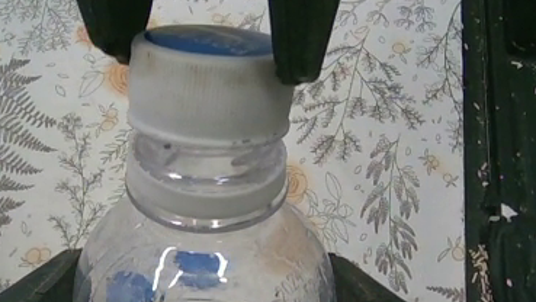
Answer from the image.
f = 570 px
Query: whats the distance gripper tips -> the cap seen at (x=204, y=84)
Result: 69 millimetres
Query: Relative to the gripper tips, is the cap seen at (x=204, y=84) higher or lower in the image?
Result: higher
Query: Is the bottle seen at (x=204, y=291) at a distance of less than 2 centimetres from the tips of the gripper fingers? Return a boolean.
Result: false
